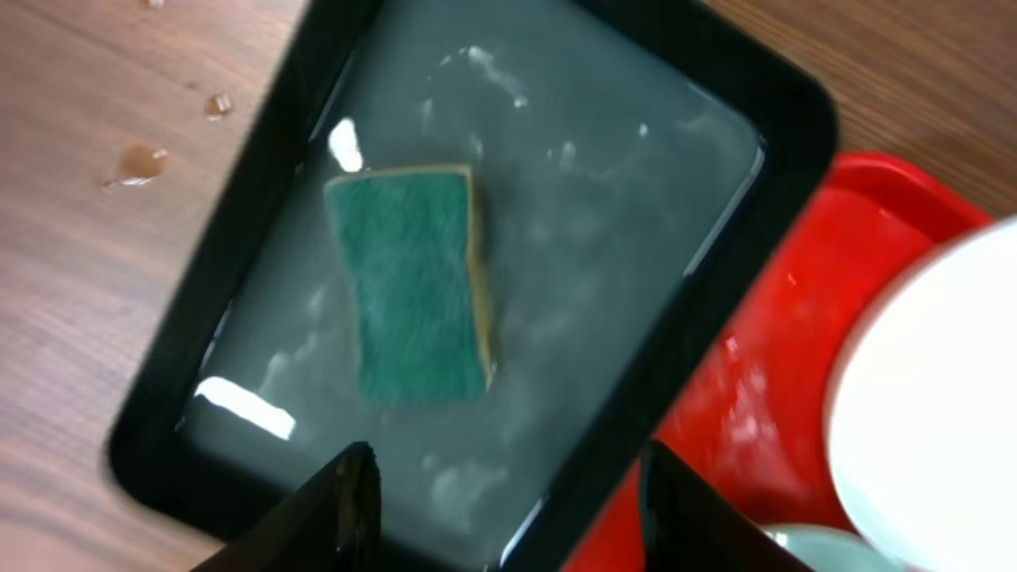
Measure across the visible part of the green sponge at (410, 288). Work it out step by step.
Actual size ≈ 9.2 cm
Edge pixels: (397, 170), (424, 402)
Apparent size = sqrt((424 - 397)^2 + (402 - 170)^2) = 234 px
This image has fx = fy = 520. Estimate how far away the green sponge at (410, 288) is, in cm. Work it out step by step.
Distance = focal length * actual size / apparent size = 520 * 9.2 / 234 = 20.4 cm
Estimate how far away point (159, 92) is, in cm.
21.2
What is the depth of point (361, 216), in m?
0.19
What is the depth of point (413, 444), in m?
0.24
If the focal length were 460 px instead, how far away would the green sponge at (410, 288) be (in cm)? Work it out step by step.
Distance = focal length * actual size / apparent size = 460 * 9.2 / 234 = 18.1 cm
